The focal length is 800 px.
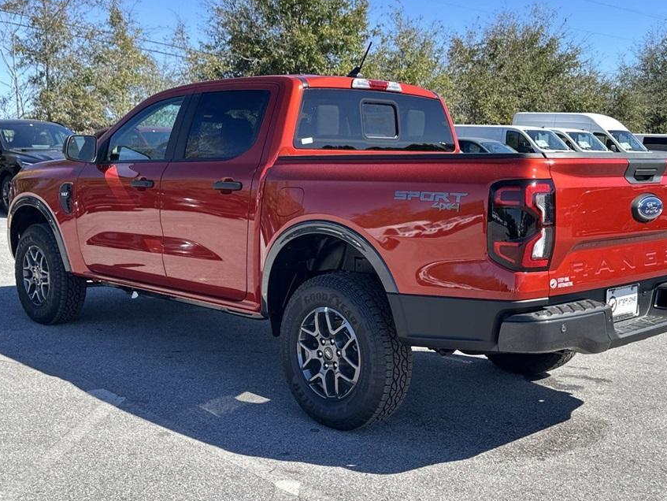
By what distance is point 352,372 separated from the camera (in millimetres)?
4145

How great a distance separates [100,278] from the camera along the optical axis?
5963 millimetres

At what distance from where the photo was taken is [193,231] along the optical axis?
499 centimetres

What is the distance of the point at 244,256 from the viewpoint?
4667 millimetres

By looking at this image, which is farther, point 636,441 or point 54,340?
point 54,340

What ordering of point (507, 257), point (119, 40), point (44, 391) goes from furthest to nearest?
point (119, 40) → point (44, 391) → point (507, 257)

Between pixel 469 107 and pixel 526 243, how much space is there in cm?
2952

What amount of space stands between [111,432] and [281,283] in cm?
124

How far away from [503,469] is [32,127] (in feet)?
43.9

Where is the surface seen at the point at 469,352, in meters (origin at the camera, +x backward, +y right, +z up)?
(-3.82, 0.65, -0.49)

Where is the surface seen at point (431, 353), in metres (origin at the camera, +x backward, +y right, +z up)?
(-5.79, 0.72, -0.75)

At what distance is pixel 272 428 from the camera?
4235 millimetres

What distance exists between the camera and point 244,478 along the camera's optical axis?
360cm

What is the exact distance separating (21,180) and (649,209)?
495 centimetres

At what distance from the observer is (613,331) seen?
3.76 m

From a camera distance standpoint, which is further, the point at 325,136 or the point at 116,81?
the point at 116,81

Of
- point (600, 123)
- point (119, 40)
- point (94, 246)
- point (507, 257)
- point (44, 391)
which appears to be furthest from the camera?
point (119, 40)

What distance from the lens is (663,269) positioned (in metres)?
4.17

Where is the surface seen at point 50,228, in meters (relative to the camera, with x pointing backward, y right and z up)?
(-6.43, -2.26, 0.17)

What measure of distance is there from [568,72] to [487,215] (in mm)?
32707

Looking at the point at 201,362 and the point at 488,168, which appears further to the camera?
the point at 201,362

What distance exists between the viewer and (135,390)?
4.83m

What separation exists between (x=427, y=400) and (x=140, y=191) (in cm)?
236
